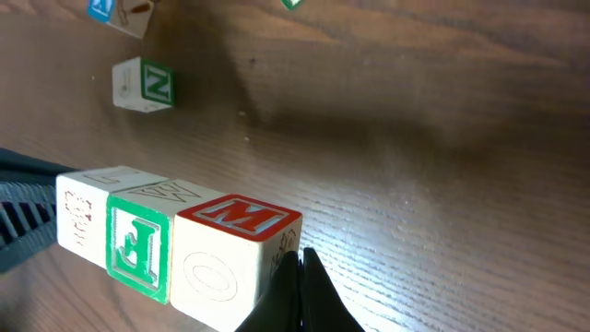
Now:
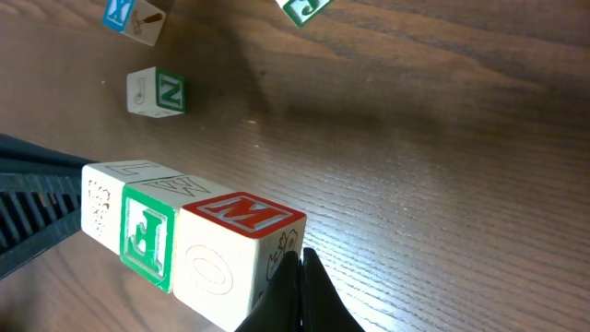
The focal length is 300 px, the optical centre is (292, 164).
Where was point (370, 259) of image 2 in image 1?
[369, 259]
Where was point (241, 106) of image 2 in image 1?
[231, 97]
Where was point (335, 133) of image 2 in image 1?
[329, 122]
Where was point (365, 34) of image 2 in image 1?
[360, 14]
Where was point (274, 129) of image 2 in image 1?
[265, 120]
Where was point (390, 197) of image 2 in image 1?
[390, 191]
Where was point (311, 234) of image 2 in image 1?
[305, 232]
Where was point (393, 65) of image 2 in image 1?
[391, 46]
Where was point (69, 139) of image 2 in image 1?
[60, 138]
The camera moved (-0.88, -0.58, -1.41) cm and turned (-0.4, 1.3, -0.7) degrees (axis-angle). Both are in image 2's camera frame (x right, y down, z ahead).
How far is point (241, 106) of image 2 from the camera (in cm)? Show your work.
Same point in image 1: (231, 97)
Lens distortion: small
Without the rotation = (231, 97) rotated by (0.4, -1.3, 0.7) degrees = (225, 94)
Parallax in x = 225 − 241 = -16 px
Pixels from centre = 225 − 292 = -67 px
Depth = (focal length × move right − pixels from centre × move ahead) ÷ parallax = (300 × (-0.88) − (-67) × (-1.41)) ÷ (-16) = (-264 − 94.47) ÷ (-16) = -358.47 ÷ (-16) = 22.4 cm
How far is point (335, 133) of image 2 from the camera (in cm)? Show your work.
Same point in image 1: (329, 122)
Lens distortion: small
Without the rotation = (329, 122) rotated by (0.4, -1.3, 0.7) degrees = (323, 120)
Parallax in y = 120 − 133 = -13 px
Pixels from centre = 120 − 164 = -44 px
Depth = (focal length × move down − pixels from centre × move ahead) ÷ parallax = (300 × (-0.58) − (-44) × (-1.41)) ÷ (-13) = (-174 − 62.04) ÷ (-13) = -236.04 ÷ (-13) = 18.2 cm
